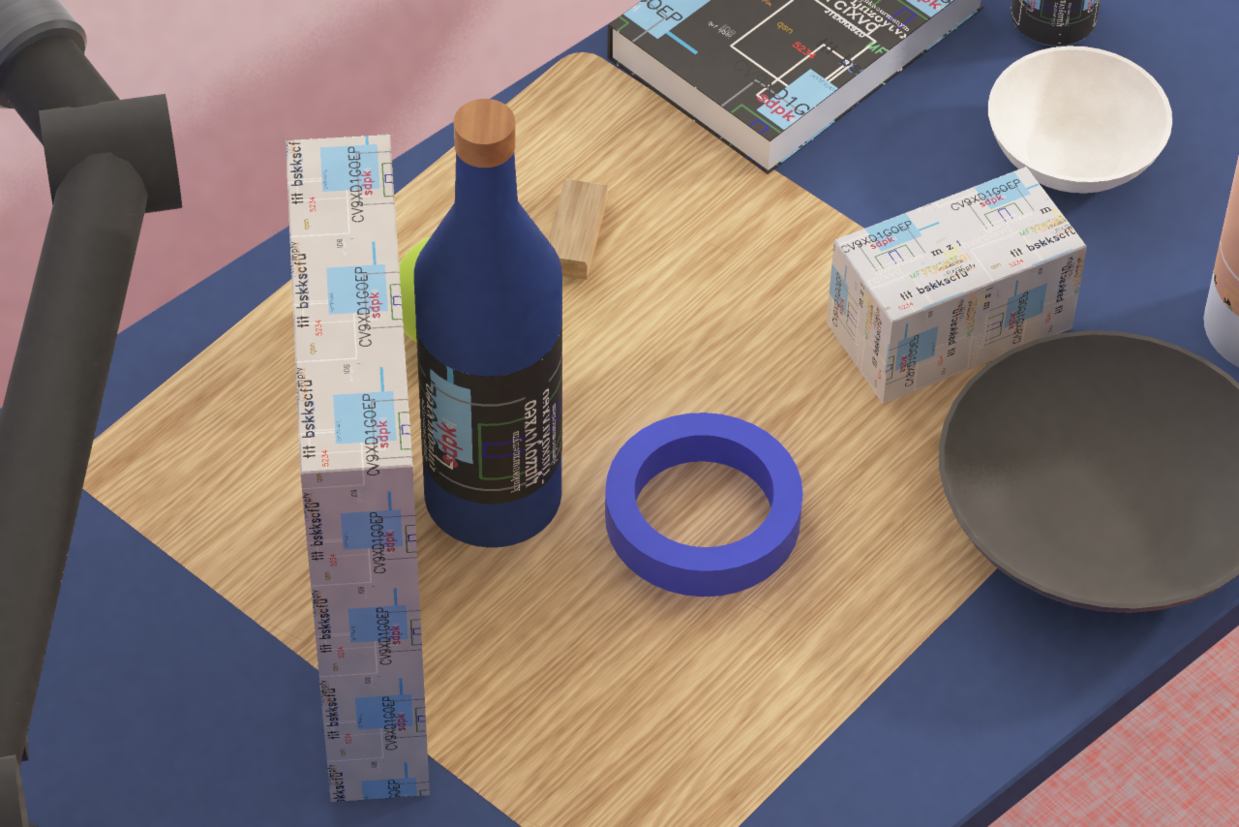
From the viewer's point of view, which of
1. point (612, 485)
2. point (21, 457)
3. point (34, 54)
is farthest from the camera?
point (612, 485)

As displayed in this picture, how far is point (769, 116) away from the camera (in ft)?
7.03

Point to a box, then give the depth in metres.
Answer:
(357, 465), 1.662 metres

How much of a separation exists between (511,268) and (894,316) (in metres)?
0.27

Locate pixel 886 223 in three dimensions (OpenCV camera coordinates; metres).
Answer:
(0.149, -0.106, 2.033)

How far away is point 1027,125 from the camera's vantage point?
217.1 centimetres

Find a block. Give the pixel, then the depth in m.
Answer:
(578,225), 2.107 m

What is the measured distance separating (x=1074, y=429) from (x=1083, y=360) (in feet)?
0.13

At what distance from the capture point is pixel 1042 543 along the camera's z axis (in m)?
1.99

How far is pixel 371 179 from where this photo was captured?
1769 millimetres

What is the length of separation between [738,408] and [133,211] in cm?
40.0

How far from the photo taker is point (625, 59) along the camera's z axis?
2199 millimetres

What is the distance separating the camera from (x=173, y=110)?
248.3 centimetres

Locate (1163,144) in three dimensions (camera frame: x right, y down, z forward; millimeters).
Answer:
(317, -157, 2123)

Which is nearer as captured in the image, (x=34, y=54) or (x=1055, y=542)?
(x=34, y=54)

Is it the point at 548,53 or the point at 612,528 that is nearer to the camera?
the point at 612,528

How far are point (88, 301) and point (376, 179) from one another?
5.93 inches

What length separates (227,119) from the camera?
2533mm

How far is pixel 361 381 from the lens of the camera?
1.69 metres
